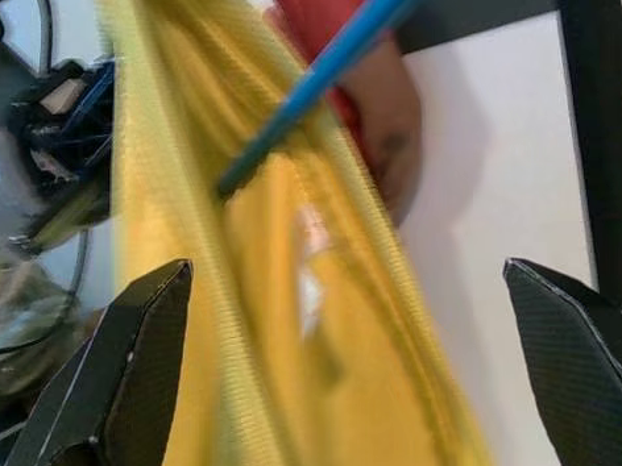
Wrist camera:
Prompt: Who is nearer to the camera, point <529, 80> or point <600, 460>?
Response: Point <600, 460>.

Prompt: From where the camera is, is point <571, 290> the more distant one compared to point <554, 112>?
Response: Nope.

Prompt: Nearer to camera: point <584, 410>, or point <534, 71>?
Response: Point <584, 410>.

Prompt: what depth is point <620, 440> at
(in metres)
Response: 0.073 metres.

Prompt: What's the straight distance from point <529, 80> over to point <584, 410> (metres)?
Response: 0.704 metres.

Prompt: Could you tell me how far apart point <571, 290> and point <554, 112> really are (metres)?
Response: 0.687 metres.

